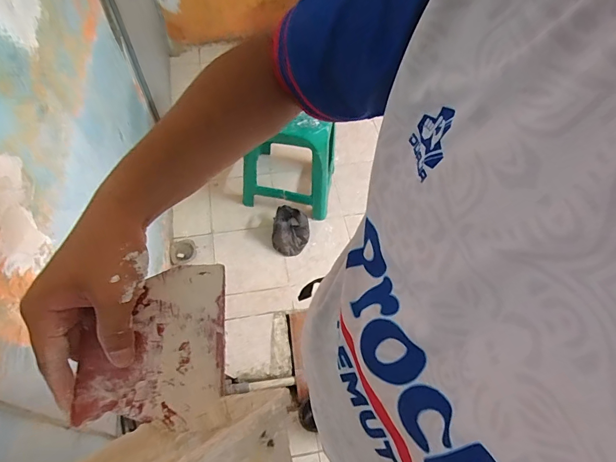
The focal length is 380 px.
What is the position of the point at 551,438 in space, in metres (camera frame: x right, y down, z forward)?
(0.112, 0.096, 0.182)

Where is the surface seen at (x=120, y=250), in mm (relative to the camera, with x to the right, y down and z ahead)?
(-130, 14, 256)

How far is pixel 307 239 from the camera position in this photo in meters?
1.631

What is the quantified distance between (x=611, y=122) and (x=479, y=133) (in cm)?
5.8

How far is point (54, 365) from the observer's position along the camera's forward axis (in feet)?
0.821

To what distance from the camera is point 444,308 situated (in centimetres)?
23.6

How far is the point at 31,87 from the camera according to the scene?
0.712 metres

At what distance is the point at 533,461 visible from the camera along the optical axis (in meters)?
0.191

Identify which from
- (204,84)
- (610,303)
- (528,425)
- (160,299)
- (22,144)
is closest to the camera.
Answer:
(610,303)

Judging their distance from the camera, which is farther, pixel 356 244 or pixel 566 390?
pixel 356 244

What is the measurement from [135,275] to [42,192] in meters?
0.583

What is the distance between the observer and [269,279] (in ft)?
5.152

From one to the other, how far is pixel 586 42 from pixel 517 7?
45mm

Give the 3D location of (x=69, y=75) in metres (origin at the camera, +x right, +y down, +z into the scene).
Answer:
(-0.606, -0.394, 0.930)

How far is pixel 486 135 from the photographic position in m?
0.202

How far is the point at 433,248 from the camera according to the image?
0.775 feet

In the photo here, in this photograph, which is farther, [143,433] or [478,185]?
[143,433]

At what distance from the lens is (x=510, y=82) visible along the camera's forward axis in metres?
0.192

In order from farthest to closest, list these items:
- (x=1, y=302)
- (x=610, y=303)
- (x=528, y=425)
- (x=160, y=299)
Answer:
(x=1, y=302) > (x=160, y=299) > (x=528, y=425) > (x=610, y=303)

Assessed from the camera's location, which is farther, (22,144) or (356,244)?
(22,144)

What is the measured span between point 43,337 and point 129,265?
0.071 metres

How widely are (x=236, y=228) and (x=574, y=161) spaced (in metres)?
1.556

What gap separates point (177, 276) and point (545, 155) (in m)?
0.260
